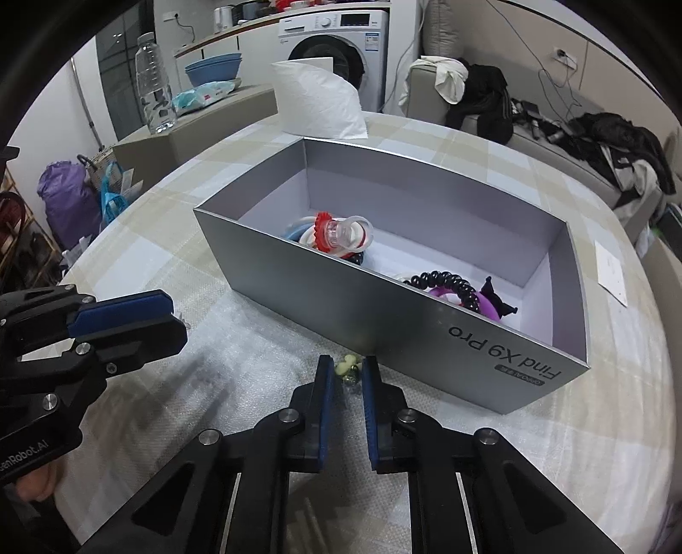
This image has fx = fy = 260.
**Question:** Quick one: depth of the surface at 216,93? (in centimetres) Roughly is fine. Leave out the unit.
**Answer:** 39

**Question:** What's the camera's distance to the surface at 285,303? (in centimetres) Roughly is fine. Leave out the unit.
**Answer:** 13

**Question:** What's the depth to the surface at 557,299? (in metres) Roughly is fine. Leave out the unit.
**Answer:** 0.10

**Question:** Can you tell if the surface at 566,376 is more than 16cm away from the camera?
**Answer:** No.

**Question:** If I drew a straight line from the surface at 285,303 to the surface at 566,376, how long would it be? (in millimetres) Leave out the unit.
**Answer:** 129

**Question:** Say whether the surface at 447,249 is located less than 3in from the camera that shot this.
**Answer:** No.

